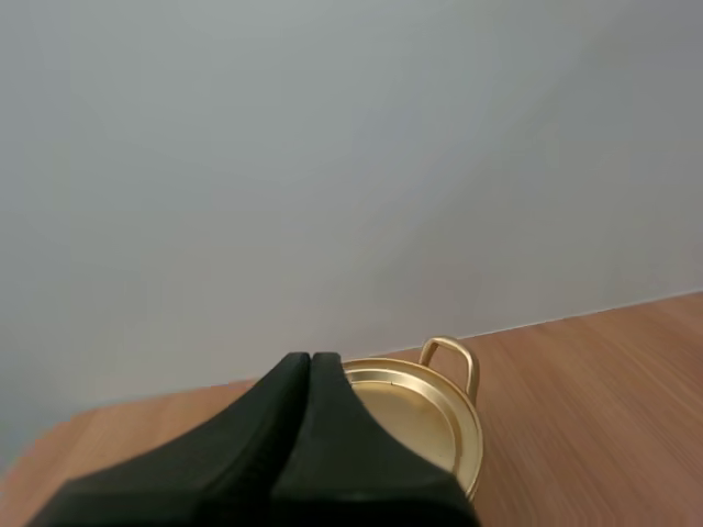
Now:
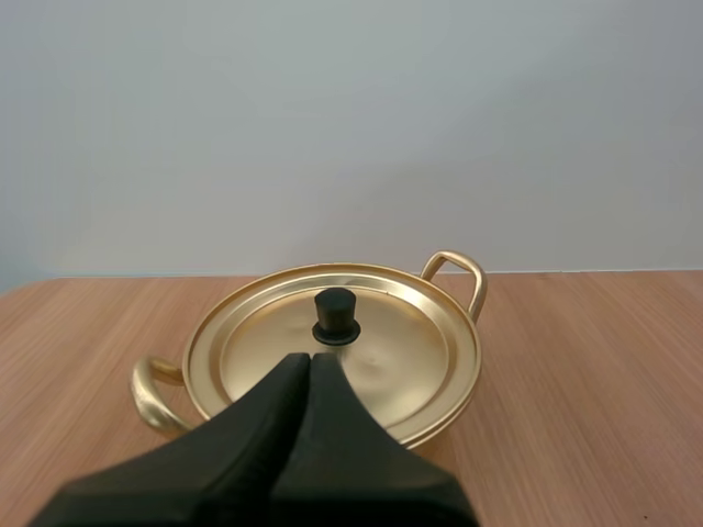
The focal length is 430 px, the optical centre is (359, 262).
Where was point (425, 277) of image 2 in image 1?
[423, 363]
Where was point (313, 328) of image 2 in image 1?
hidden
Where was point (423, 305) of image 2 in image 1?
[425, 391]
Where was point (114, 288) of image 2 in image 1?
[141, 410]
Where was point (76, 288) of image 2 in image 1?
[105, 416]
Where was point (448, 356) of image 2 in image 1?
[454, 441]
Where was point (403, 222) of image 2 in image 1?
[398, 303]
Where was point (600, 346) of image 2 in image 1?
[602, 393]
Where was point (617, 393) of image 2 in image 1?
[625, 440]
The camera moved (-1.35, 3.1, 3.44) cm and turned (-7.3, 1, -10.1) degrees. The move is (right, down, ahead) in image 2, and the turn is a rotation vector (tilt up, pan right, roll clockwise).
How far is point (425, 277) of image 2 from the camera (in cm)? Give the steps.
Same point in image 1: (423, 363)
Lens distortion: small
Without the rotation = (423, 363) rotated by (7.3, -1, 10.1) degrees = (401, 315)
Shift in y = 315 - 277 = 38 px
Pixels from centre = 315 - 262 = 53 px
Depth = (focal length * move down - pixels from centre * move ahead) / shift = (430 * 3.1 - 53 * 3.44) / 38 = (1333 - 182.32) / 38 = 1150.68 / 38 = 30.3 cm
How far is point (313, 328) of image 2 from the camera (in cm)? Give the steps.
Same point in image 1: hidden, so can't triangulate
Depth by eye: about 24.5 cm
